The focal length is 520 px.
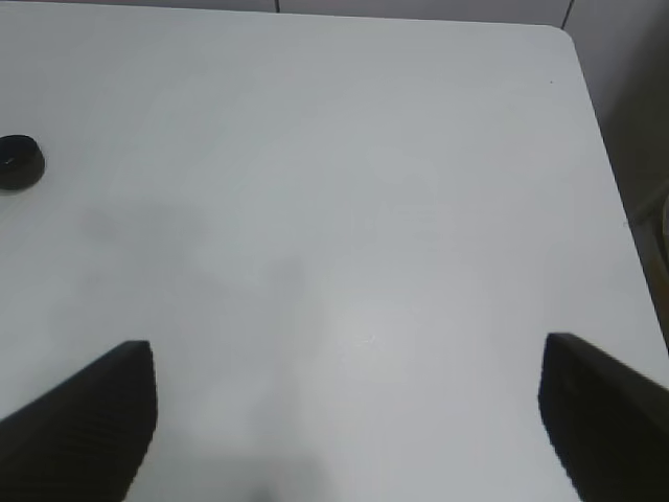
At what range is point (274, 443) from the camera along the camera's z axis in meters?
0.38

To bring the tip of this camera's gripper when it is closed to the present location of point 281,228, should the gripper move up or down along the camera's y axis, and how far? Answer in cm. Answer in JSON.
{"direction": "up", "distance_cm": 3.6}

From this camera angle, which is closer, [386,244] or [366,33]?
[386,244]

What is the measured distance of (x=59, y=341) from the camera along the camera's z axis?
16.17 inches

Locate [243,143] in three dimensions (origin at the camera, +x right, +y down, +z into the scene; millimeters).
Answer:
(-98, -95, 559)

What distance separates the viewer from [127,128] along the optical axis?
0.56 meters

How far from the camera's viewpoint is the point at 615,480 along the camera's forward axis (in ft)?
0.30

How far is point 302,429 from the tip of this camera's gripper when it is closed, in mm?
286

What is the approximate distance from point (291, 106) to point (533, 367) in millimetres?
376

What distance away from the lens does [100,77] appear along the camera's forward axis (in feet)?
2.00

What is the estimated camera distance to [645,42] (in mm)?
768

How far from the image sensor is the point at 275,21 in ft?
2.33

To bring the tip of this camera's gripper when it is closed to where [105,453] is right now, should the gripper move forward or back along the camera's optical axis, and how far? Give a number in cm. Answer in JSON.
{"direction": "back", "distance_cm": 2.3}

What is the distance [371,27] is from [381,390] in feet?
1.66

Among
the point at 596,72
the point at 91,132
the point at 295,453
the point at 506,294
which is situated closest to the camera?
the point at 295,453

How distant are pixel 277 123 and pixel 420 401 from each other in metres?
0.34

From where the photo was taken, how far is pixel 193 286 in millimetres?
449

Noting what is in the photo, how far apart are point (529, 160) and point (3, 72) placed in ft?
1.97

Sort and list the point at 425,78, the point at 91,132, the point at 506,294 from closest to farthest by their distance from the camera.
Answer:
1. the point at 506,294
2. the point at 91,132
3. the point at 425,78

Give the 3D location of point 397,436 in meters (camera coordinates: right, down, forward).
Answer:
(0.046, 0.149, 0.385)

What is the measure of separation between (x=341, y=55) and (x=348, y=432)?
1.540 feet

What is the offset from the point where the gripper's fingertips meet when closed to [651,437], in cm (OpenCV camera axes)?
(4.9, 0.0, -3.9)

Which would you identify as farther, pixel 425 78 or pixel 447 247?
pixel 425 78

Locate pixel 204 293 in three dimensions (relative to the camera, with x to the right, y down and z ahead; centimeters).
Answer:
(-11.1, 5.1, 44.6)

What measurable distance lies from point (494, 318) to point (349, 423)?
156 millimetres

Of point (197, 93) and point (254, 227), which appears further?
point (197, 93)

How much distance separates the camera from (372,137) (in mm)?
580
